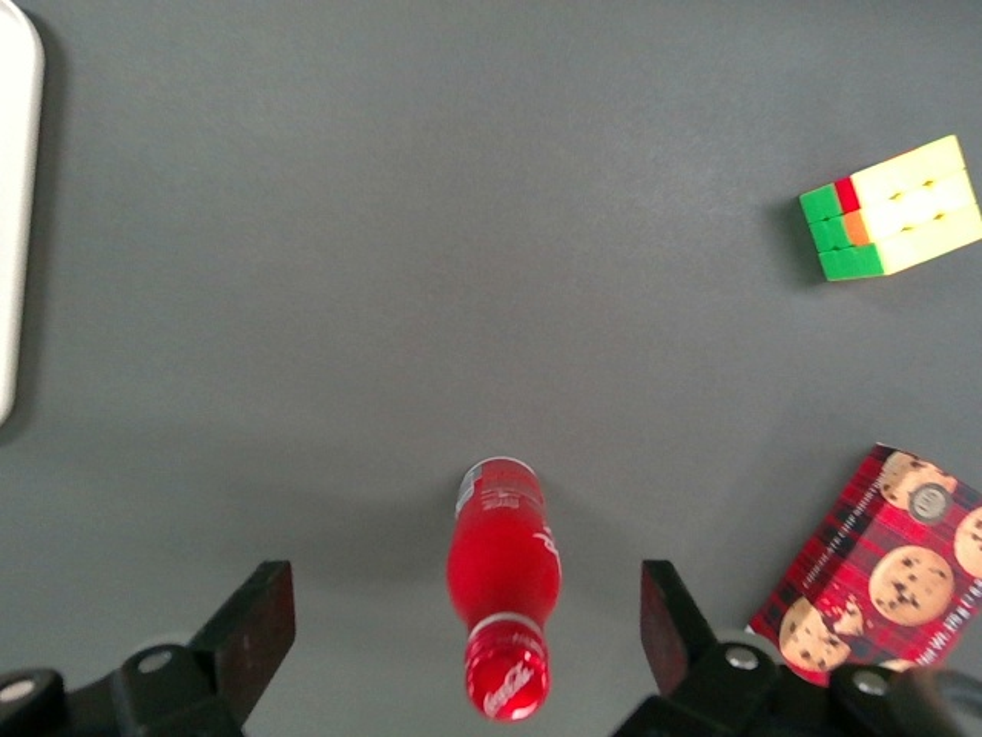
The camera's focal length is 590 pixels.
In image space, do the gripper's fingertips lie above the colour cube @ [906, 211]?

No.

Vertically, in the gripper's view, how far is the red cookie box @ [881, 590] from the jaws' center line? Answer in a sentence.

The up/down offset of the red cookie box from the tool axis, in the gripper's frame, is 0.101 m down.

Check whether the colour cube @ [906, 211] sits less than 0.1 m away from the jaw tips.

no

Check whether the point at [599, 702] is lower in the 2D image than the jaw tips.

Yes.

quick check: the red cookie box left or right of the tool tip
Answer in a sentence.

The lateral correction needed for the red cookie box is to the right.

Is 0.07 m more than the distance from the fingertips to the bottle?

no

